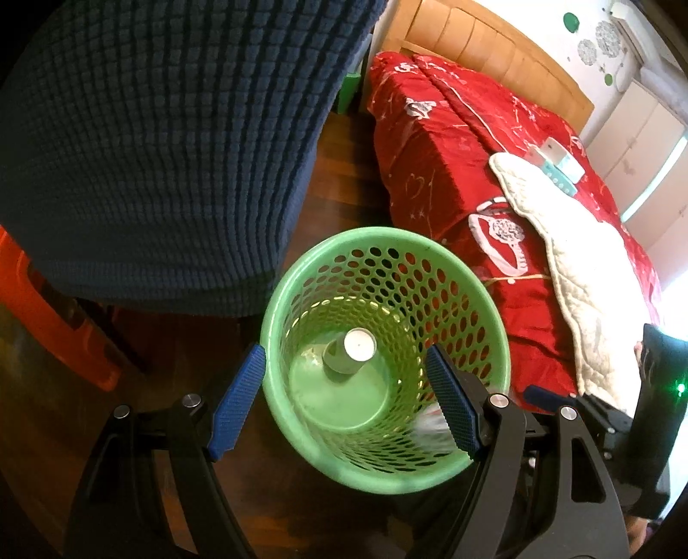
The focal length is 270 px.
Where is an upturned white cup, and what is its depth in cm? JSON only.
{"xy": [351, 355], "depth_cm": 37.4}
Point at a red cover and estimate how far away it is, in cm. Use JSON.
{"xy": [452, 151], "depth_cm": 51.1}
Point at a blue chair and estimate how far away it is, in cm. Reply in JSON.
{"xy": [151, 151], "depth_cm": 8.9}
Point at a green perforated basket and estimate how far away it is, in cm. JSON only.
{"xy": [495, 344], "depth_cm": 26.5}
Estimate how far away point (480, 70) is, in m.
1.11
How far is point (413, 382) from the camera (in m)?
0.41
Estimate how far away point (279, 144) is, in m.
0.11
